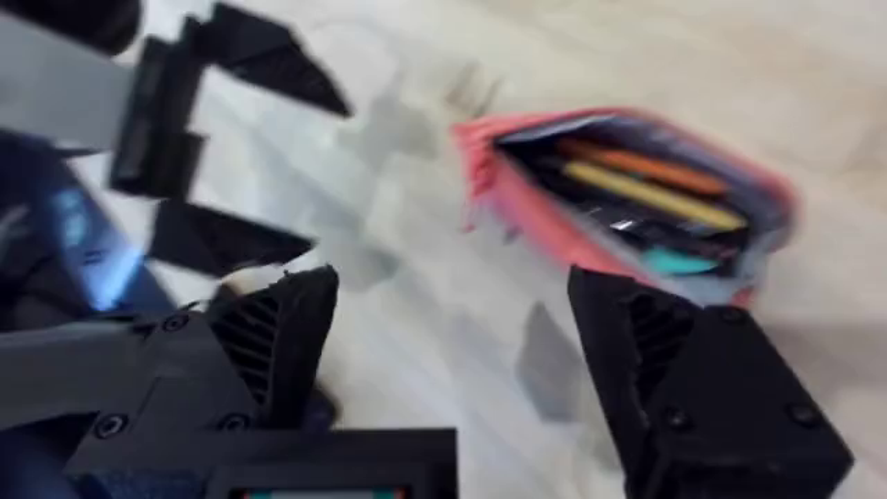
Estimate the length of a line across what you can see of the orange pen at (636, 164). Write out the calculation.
Physical size ≈ 11.3 cm
Opposite edges: (559, 142), (727, 190)
Apparent size = √((727 - 559)² + (190 - 142)²) = 175 px
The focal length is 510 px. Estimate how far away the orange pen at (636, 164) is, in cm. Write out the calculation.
Depth = focal length · physical size / apparent size = 510 · 11.3 / 175 = 32.9 cm
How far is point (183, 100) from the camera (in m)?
0.33
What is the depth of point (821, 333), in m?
0.32
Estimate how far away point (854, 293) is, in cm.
31.1
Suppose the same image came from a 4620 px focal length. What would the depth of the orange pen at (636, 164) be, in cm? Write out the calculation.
Depth = focal length · physical size / apparent size = 4620 · 11.3 / 175 = 298.3 cm
